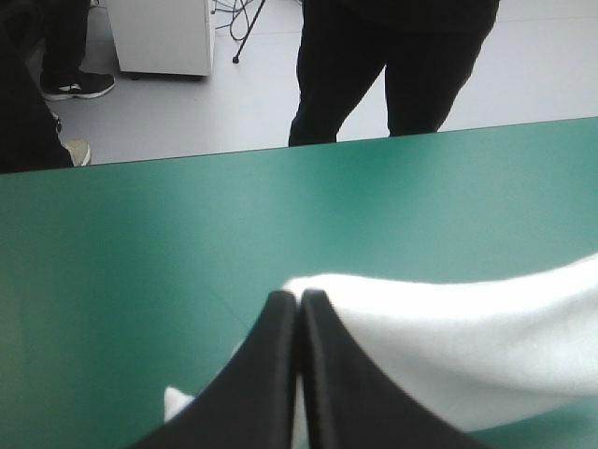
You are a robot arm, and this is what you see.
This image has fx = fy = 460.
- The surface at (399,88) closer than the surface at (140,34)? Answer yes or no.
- yes
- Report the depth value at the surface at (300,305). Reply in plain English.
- 0.11 meters or so.
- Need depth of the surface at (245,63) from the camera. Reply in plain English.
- It's roughly 2.17 meters from the lens.
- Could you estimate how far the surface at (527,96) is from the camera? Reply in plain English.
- It's 2.11 meters away.
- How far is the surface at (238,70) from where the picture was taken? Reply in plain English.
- It's roughly 2.13 meters from the lens.
